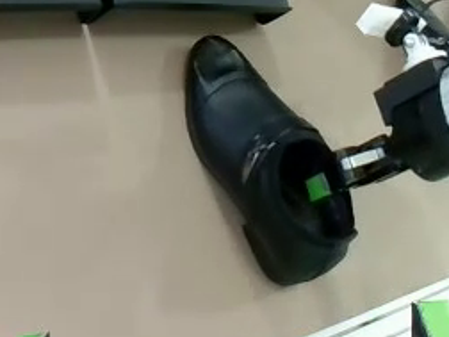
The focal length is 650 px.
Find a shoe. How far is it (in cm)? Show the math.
Pixel: (277, 166)
Edges: (218, 181), (312, 128)
Size in the image = sqrt((312 - 218)^2 + (181 - 128)^2) = 108 px
Real size ≈ 10.2 cm
Distance from the camera = focal length * real size / size in the image = 650 * 10.2 / 108 = 61.4 cm
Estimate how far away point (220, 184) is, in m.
0.64
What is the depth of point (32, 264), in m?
0.51
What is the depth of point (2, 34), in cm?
58.9
